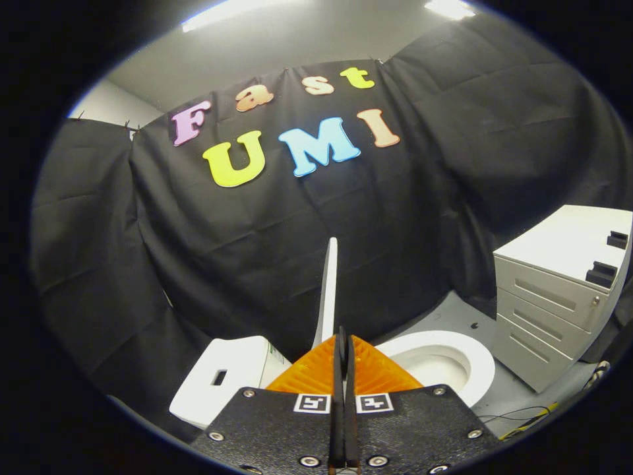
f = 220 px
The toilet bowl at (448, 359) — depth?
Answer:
357 mm
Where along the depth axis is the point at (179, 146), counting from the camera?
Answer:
939 mm
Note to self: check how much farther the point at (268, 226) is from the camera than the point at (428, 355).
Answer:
604 mm
